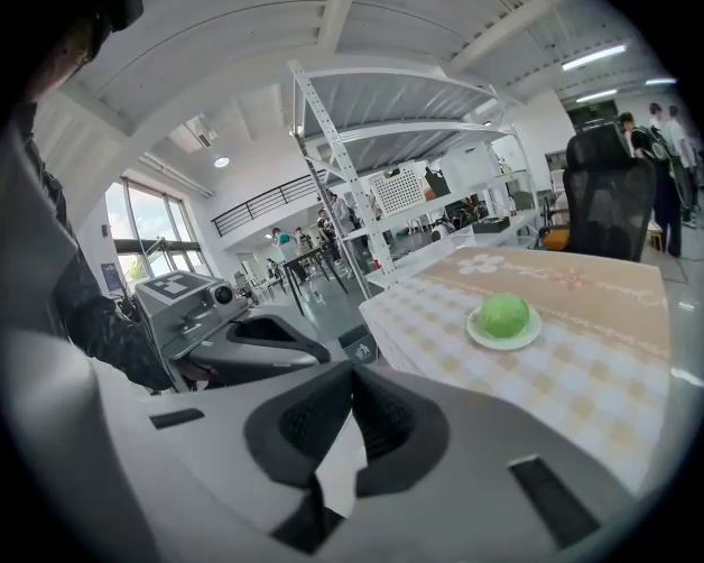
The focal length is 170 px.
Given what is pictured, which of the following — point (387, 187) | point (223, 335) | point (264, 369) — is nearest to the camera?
point (264, 369)

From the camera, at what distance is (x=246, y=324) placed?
13.8cm

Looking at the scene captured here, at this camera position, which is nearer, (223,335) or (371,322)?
(223,335)

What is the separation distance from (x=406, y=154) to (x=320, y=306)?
199.9 cm

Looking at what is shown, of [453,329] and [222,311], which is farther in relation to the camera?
[453,329]

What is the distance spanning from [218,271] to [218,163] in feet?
11.987

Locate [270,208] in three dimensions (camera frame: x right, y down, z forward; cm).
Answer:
(-298.9, -268.3, 556.8)

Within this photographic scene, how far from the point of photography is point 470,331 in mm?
296

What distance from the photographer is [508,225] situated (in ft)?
3.343

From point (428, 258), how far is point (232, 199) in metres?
6.834

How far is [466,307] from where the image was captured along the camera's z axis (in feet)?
1.238

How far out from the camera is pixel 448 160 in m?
0.787

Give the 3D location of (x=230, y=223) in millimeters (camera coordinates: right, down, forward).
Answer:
(-4536, -2127, 5332)

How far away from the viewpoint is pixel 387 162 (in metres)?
1.147

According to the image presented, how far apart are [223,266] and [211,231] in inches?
53.19

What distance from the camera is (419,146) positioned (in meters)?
1.001

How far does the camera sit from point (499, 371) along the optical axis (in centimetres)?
20.1

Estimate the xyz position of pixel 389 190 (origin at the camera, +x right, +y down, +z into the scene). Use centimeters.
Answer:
(17.8, -43.3, 73.1)

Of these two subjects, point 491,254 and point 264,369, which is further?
point 491,254

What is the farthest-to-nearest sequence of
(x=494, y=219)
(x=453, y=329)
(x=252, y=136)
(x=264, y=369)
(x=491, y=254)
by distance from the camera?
(x=252, y=136) > (x=494, y=219) > (x=491, y=254) > (x=453, y=329) > (x=264, y=369)

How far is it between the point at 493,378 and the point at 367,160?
124.8 centimetres

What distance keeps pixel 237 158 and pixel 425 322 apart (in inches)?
286.87

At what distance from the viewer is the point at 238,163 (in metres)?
4.526
